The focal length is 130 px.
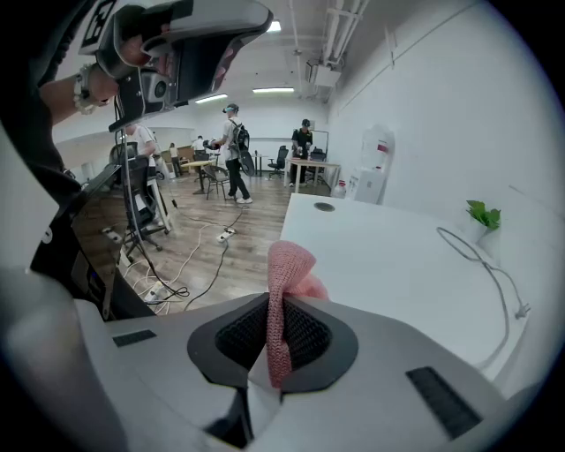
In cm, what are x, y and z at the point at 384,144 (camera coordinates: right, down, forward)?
(99.2, -80.6, 99.1)

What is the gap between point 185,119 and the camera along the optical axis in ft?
13.410

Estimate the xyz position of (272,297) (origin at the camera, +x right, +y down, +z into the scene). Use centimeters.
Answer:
(-0.8, 5.5, 9.8)

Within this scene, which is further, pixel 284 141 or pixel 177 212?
pixel 284 141

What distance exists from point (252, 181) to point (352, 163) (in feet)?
9.720

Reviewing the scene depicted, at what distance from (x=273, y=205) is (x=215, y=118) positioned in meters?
5.247

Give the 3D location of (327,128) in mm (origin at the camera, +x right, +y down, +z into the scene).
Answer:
(1578, -3422, 3889)

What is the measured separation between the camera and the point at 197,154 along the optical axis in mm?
3371

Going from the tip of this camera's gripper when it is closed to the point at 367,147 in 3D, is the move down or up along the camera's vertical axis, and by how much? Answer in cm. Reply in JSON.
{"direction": "up", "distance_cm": 85.1}

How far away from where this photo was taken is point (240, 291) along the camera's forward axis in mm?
952

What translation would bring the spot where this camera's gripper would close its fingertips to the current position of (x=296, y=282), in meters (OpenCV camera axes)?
(0.019, -0.006, 0.001)

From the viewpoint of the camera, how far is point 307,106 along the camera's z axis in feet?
12.551

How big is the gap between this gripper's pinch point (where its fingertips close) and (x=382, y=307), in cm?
14.8

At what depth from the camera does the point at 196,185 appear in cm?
352.2

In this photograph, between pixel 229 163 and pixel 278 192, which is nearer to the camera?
pixel 229 163

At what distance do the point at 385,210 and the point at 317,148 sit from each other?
4.650 meters

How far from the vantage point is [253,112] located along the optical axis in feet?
13.877

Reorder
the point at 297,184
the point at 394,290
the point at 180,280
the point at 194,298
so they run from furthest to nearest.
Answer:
the point at 297,184 > the point at 180,280 > the point at 194,298 > the point at 394,290

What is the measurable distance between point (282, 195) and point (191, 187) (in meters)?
2.750

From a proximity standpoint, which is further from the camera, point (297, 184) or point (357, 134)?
point (297, 184)

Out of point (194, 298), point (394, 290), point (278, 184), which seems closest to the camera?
point (394, 290)

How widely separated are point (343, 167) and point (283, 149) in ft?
8.917

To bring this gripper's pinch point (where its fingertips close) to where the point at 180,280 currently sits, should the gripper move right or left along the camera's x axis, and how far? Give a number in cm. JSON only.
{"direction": "left", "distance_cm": 87.6}

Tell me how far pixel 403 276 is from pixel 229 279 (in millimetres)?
1139

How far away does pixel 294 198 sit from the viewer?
0.459 m

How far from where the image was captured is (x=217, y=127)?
14.838 ft

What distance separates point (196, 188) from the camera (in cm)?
330.9
